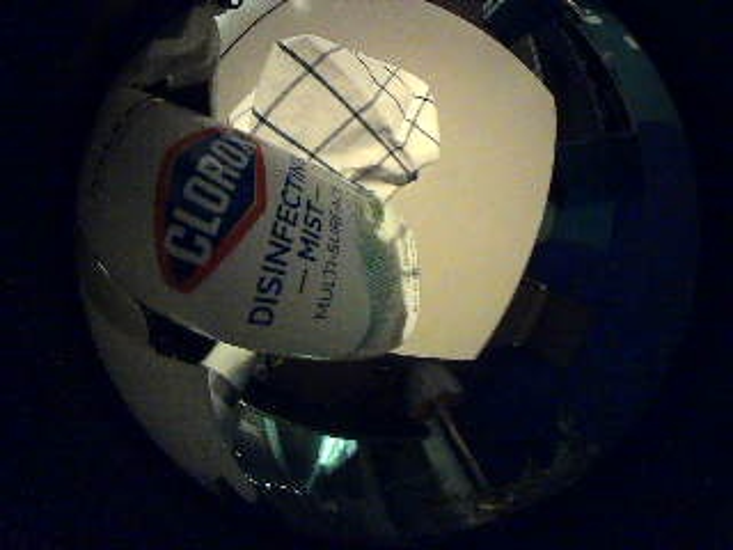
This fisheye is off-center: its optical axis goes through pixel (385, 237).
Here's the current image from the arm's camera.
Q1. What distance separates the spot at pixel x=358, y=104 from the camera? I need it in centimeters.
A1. about 12.6 centimeters

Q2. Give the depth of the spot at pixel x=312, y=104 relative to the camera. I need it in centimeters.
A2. about 11.5 centimeters

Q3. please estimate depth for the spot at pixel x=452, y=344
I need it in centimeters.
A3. about 31.0 centimeters

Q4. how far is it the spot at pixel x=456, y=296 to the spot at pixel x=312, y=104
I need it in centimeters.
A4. about 35.0 centimeters

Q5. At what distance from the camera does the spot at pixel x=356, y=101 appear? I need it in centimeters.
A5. about 12.4 centimeters

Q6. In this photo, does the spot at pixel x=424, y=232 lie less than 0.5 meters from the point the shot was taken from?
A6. yes

